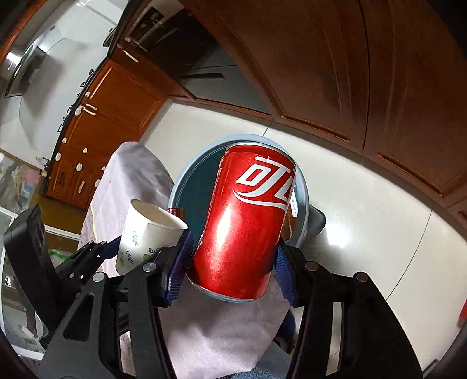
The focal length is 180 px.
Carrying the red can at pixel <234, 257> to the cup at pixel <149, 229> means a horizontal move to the left in the frame.
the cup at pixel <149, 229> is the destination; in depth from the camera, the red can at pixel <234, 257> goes farther
